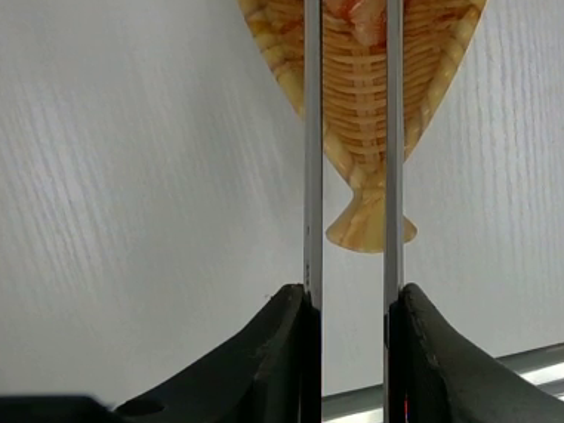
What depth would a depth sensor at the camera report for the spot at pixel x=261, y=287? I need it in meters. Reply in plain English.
The estimated depth of the spot at pixel x=261, y=287 from the camera is 0.264 m.

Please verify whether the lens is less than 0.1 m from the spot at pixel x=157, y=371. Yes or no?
No.

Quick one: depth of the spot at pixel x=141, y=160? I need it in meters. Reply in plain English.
Relative to the camera, the spot at pixel x=141, y=160 sits at a depth of 0.248 m.

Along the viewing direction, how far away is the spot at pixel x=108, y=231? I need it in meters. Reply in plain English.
The distance from the camera to the spot at pixel x=108, y=231 is 0.257 m.

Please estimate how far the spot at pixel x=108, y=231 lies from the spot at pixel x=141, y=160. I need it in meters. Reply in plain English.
The spot at pixel x=108, y=231 and the spot at pixel x=141, y=160 sit about 0.035 m from each other.

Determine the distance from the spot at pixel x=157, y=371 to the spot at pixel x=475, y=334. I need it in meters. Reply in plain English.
Straight-line distance, the spot at pixel x=157, y=371 to the spot at pixel x=475, y=334: 0.152 m.

